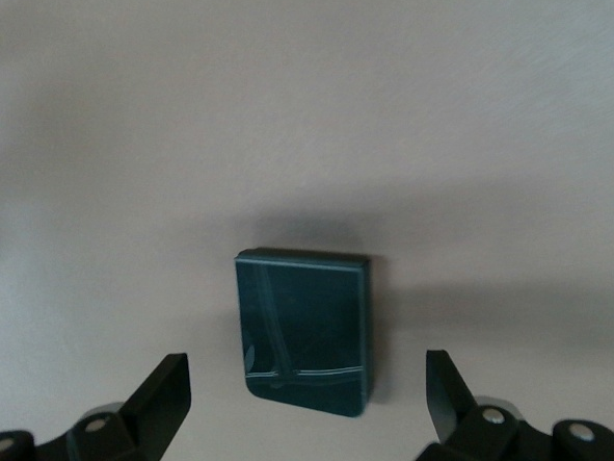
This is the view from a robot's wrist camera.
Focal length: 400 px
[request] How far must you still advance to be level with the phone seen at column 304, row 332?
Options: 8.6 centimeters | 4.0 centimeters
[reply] 4.0 centimeters
